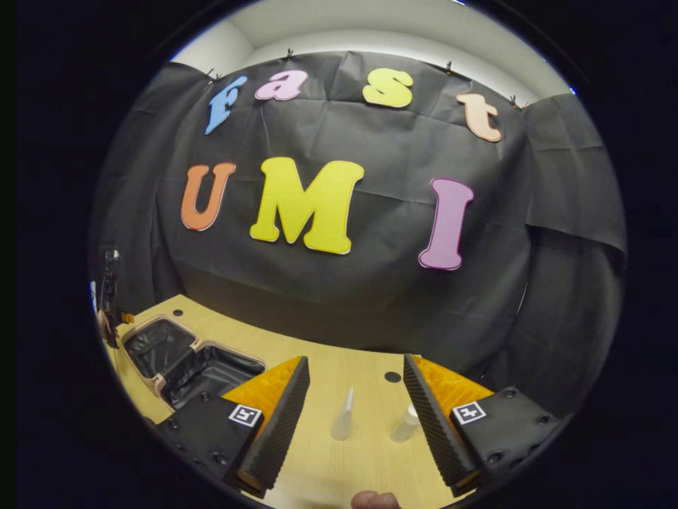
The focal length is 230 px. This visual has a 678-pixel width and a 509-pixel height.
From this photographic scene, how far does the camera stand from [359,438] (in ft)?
1.188

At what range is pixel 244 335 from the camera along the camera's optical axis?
2.466ft

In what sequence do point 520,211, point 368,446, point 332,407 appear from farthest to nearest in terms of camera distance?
point 520,211, point 332,407, point 368,446

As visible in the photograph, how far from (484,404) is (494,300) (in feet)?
2.675

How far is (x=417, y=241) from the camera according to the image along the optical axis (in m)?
0.690

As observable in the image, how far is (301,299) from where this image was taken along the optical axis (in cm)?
79.0

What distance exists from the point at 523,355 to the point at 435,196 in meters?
0.798

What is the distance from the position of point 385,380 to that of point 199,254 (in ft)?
2.886

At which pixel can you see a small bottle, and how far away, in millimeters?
(405, 424), 328 millimeters

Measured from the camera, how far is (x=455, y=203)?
658mm

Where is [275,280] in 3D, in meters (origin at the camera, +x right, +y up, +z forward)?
(-0.225, -0.098, 0.791)

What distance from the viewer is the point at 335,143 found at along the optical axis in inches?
27.67

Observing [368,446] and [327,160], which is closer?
[368,446]

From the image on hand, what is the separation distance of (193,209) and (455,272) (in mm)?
1049

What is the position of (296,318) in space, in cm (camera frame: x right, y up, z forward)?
(-15.8, -25.9, 80.6)

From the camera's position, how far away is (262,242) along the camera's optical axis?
78.4cm

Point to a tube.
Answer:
[343, 415]

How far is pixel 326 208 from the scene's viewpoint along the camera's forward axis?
0.732m

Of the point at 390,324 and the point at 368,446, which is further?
the point at 390,324
